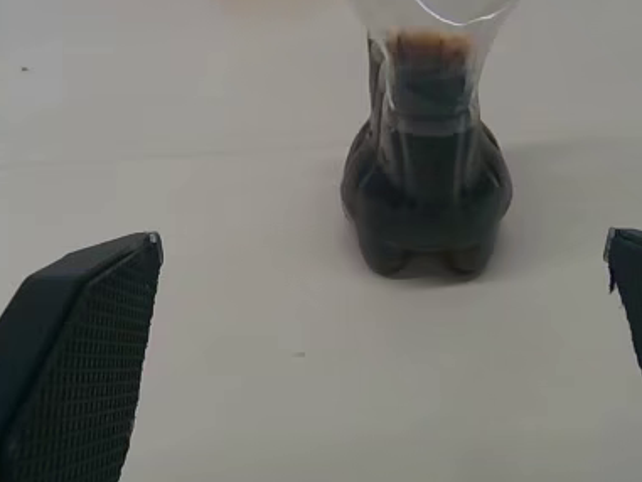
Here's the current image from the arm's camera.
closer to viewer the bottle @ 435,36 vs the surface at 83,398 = The surface at 83,398.
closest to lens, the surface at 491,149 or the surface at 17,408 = The surface at 17,408.
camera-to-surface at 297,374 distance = 18 cm.
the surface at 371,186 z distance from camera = 20 cm.
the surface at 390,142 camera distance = 19 cm.
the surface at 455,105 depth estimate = 18 cm.
